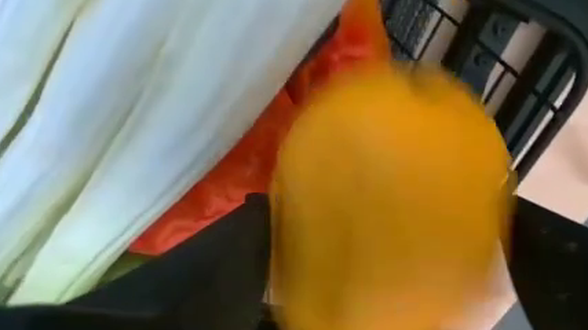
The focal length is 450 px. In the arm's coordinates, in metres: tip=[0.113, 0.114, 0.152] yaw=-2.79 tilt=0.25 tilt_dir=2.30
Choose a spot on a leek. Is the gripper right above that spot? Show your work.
Leek: at (148, 65)
Where the gripper would land: (392, 210)
Error right in the picture: about -0.049 m
Error up in the picture: about 0.039 m
Picture right, in the arm's axes = (cos(yaw), sin(yaw)) = (cos(-2.79), sin(-2.79)) = (-0.939, -0.344)
Picture up, in the arm's axes = (-sin(yaw), cos(yaw)) = (0.344, -0.939)
Move = error right * picture right + error up * picture up = -0.049 * (-0.939, -0.344) + 0.039 * (0.344, -0.939) = (0.059, -0.020) m
New position = tip + move = (0.113, 0.114) + (0.059, -0.020) = (0.172, 0.094) m
Distance to move = sqrt(0.059^2 + (-0.020)^2) = 0.062 m
Lined up (within 0.02 m)? 0.062 >= 0.02, so no
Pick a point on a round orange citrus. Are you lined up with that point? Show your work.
Round orange citrus: at (387, 215)
Where the gripper would land: (392, 210)
Error right in the picture: about -0.002 m
Error up in the picture: about 0.005 m
Picture right, in the arm's axes = (cos(yaw), sin(yaw)) = (cos(-2.79), sin(-2.79)) = (-0.939, -0.344)
Picture up, in the arm's axes = (-sin(yaw), cos(yaw)) = (0.344, -0.939)
Move = error right * picture right + error up * picture up = -0.002 * (-0.939, -0.344) + 0.005 * (0.344, -0.939) = (0.004, -0.004) m
New position = tip + move = (0.113, 0.114) + (0.004, -0.004) = (0.117, 0.110) m
Distance to move = sqrt(0.004^2 + (-0.004)^2) = 0.006 m
Lined up (within 0.02 m)? 0.006 < 0.02, so yes
